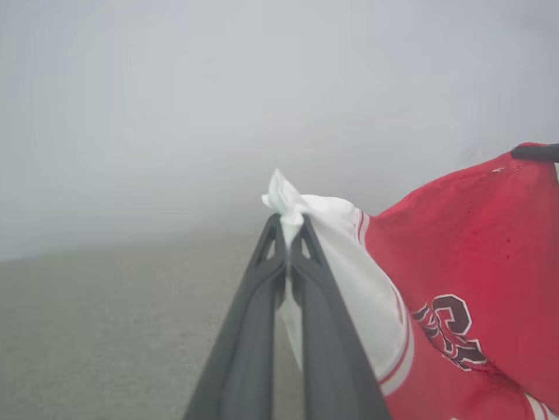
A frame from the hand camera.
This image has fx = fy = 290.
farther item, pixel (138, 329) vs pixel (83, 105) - Pixel (83, 105)
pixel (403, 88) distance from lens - 62.5 centimetres
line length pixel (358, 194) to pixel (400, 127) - 19.5 centimetres
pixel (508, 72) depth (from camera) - 65.2 centimetres
